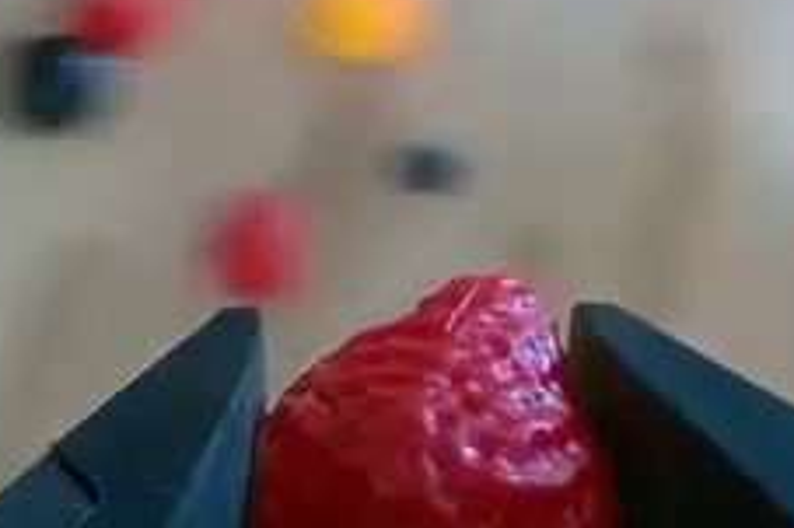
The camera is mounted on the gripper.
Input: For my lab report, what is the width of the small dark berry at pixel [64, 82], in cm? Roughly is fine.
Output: 2 cm, roughly.
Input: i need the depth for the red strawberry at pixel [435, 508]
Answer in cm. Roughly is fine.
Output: It's roughly 8 cm from the lens.
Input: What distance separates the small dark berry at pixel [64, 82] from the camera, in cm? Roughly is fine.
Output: Roughly 26 cm from the viewpoint.
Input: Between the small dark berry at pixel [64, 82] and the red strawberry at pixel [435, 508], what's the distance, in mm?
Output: 197 mm or so.
